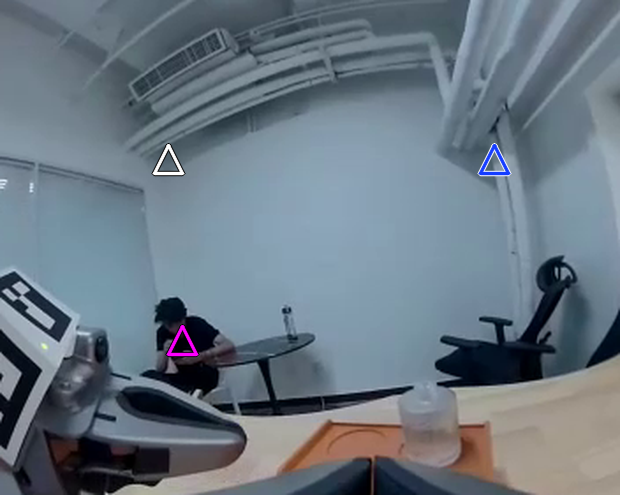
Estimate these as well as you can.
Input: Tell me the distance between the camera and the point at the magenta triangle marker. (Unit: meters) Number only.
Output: 1.86
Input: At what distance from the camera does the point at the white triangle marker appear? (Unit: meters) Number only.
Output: 2.86
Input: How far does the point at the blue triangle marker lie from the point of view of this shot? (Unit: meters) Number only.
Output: 1.61
